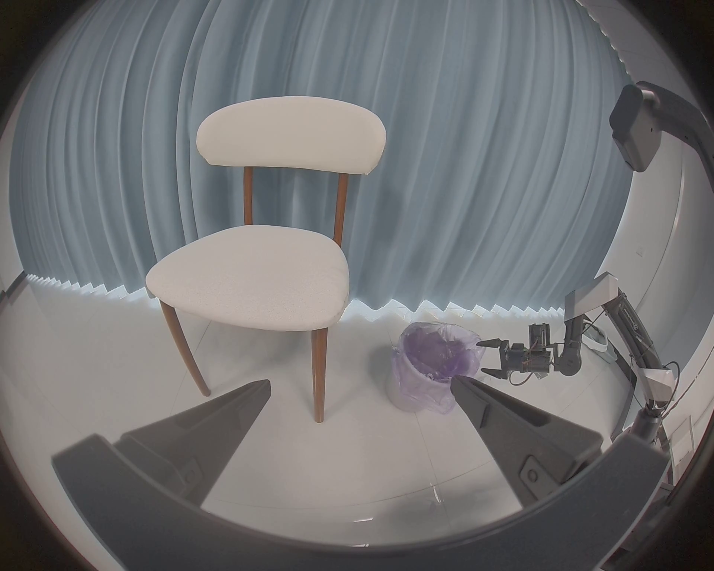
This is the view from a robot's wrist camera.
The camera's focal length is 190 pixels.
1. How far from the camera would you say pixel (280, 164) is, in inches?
I'd say 16.3 in.
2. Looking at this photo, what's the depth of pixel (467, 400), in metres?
It's roughly 0.077 m from the lens.
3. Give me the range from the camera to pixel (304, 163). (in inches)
Pixel (304, 163) sits about 16.3 in away.
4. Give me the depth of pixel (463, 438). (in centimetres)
The depth is 49.5 cm.
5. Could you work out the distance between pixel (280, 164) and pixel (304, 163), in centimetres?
Around 6.1 cm.
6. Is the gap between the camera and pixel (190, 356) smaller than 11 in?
No
